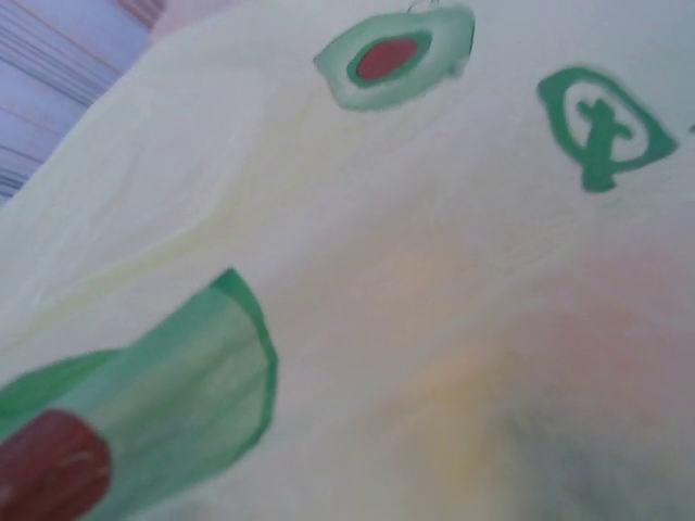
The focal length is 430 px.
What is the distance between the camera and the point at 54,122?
1.393 ft

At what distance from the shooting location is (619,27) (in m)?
0.210

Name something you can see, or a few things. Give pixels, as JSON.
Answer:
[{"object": "plastic bag", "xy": [358, 271]}]

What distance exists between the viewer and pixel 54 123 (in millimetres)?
425

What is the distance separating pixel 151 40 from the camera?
1.251 feet

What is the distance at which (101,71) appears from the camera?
437 millimetres

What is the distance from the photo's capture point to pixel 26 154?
41.8cm

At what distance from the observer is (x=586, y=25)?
0.218 m
